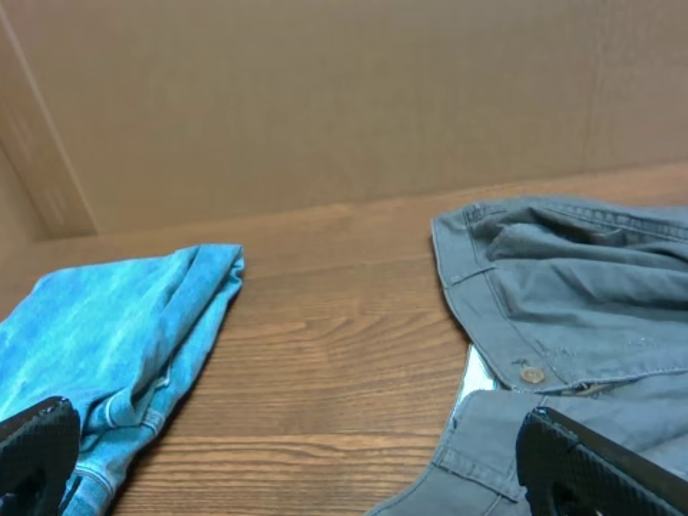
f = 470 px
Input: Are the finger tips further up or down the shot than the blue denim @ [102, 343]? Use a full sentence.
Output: The finger tips are further down in the shot.
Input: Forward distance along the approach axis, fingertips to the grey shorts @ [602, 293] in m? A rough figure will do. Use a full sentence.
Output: Moving straight along its axis, the tool tip reaches the level of the grey shorts @ [602, 293] after 0.22 m.
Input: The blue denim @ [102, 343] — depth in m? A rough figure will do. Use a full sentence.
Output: From the lens, the blue denim @ [102, 343] is about 0.38 m away.
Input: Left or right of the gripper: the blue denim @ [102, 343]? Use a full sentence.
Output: Relative to the gripper, the blue denim @ [102, 343] is on the left.
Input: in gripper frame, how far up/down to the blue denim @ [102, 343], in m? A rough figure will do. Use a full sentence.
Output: In the tool frame, the vertical correction needed to align with the blue denim @ [102, 343] is 0.16 m down.
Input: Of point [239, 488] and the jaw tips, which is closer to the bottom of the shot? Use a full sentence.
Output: Point [239, 488] is nearer the bottom of the shot than the jaw tips.
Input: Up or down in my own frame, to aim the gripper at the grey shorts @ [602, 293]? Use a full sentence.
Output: In the tool frame, pointing straight at the grey shorts @ [602, 293] requires the gripper to move down.
